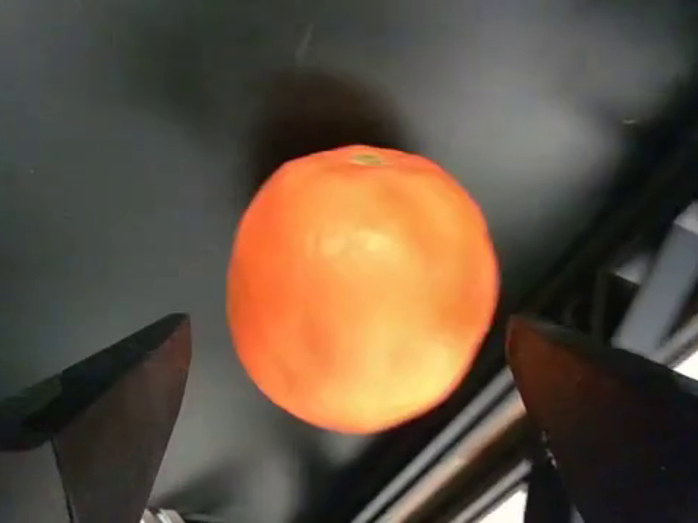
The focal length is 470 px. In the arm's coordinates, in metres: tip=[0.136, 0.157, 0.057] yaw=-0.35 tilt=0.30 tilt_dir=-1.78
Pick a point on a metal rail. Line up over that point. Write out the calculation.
Metal rail: at (668, 292)
Spot straight below the gripper: (360, 340)
Gap right in the picture ≈ 0.119 m
Gap up in the picture ≈ -0.031 m (measured in the arm's xy plane; from this camera angle, the point appears above the landing spot)
Picture right, in the arm's axes = (cos(yaw), sin(yaw)) = (cos(-0.35), sin(-0.35)) = (0.939, -0.343)
Picture up, in the arm's axes = (-sin(yaw), cos(yaw)) = (0.343, 0.939)
Move = gap right × picture right + gap up × picture up = 0.119 × (0.939, -0.343) + (-0.031) × (0.343, 0.939) = (0.101, -0.070) m
New position = tip + move = (0.136, 0.157) + (0.101, -0.070) = (0.237, 0.087) m
Distance to move = √(0.101² + (-0.070)²) = 0.123 m
Lined up to begin with (within 0.02 m)? 0.123 ≥ 0.02, so no
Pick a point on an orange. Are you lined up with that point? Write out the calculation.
Orange: at (362, 284)
Spot straight below the gripper: (360, 340)
Gap right in the picture ≈ -0.001 m
Gap up in the picture ≈ 0.014 m
Picture right, in the arm's axes = (cos(yaw), sin(yaw)) = (cos(-0.35), sin(-0.35)) = (0.939, -0.343)
Picture up, in the arm's axes = (-sin(yaw), cos(yaw)) = (0.343, 0.939)
Move = gap right × picture right + gap up × picture up = -0.001 × (0.939, -0.343) + 0.014 × (0.343, 0.939) = (0.004, 0.013) m
New position = tip + move = (0.136, 0.157) + (0.004, 0.013) = (0.140, 0.170) m
Distance to move = √(0.004² + 0.013²) = 0.014 m
Lined up (within 0.02 m)? 0.014 < 0.02, so yes
